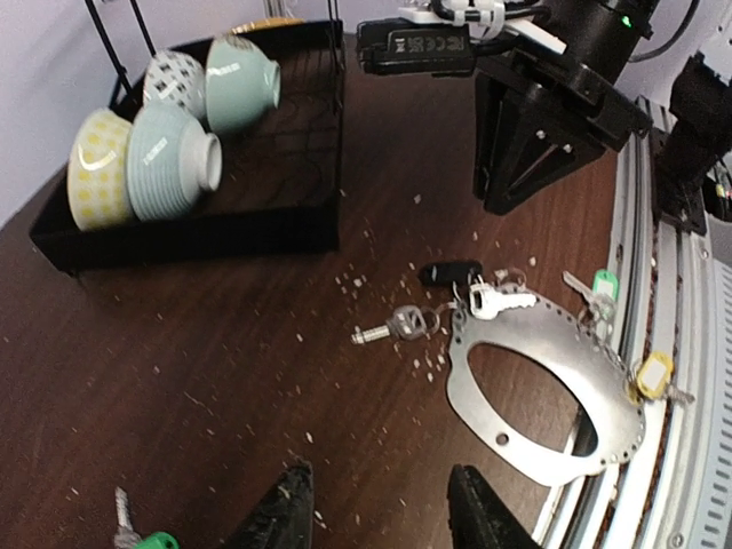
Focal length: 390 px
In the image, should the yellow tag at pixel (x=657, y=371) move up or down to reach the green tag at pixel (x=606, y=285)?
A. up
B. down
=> A.
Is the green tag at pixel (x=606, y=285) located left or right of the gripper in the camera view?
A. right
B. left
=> A.
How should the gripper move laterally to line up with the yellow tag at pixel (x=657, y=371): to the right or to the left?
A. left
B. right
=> B.
